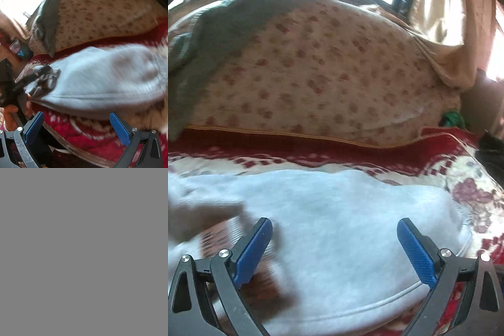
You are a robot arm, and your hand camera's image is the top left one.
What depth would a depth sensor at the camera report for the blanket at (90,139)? 13.6 cm
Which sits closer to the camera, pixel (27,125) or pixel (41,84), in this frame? pixel (27,125)
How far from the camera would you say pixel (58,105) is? 20.1 cm
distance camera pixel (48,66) 17.2 cm
